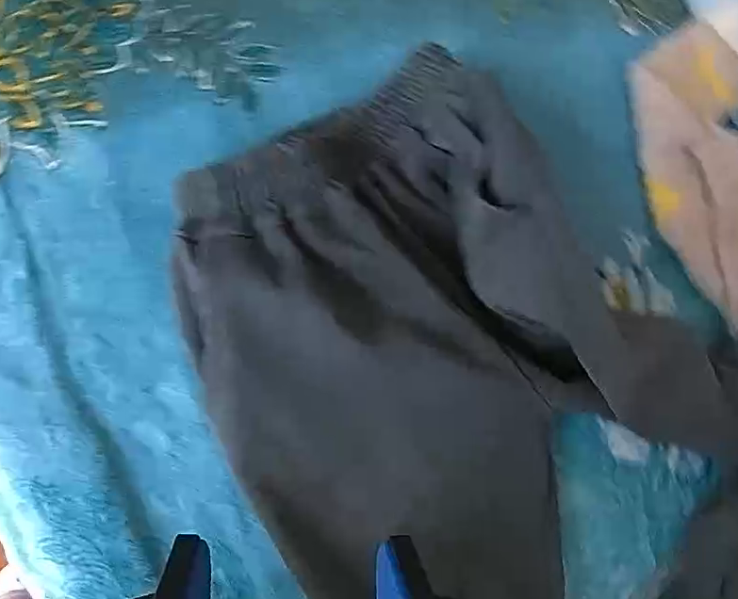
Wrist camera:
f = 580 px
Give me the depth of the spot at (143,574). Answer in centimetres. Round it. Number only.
32

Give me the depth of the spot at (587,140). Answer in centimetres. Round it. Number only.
48

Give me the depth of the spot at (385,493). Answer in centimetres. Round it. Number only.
37

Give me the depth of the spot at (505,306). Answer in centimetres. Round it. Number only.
36

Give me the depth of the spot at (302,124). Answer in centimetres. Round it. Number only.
38

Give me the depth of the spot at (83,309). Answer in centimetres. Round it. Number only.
32

